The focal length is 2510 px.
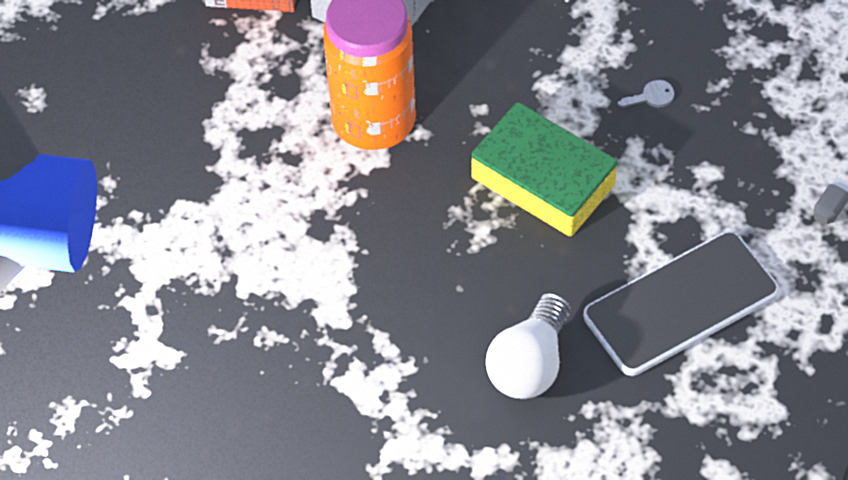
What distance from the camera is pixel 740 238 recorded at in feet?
6.564

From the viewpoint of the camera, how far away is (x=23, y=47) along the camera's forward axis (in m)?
2.129

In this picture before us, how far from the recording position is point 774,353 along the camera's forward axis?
195.3 cm

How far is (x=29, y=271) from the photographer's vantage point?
2.008 metres

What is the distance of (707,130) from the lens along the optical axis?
6.781 feet

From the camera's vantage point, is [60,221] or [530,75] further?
[530,75]

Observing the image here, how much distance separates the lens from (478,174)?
6.675 ft

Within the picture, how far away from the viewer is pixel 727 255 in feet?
6.535

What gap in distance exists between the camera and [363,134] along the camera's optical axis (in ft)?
6.689

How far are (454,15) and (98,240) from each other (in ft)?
1.194

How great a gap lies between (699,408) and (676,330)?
67 mm

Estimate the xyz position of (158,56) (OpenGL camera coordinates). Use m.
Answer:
(-0.224, 0.155, -2.120)

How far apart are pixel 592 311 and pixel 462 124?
211 mm

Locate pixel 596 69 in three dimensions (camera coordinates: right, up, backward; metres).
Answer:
(0.144, 0.143, -2.103)

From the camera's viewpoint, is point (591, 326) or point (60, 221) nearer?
point (60, 221)

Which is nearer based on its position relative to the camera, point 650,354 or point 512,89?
point 650,354

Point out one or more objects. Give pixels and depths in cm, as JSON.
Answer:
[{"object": "jar", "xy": [370, 71], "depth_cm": 196.5}, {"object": "phone", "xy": [680, 302], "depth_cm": 197.0}]

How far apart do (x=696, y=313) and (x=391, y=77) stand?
30.3 centimetres
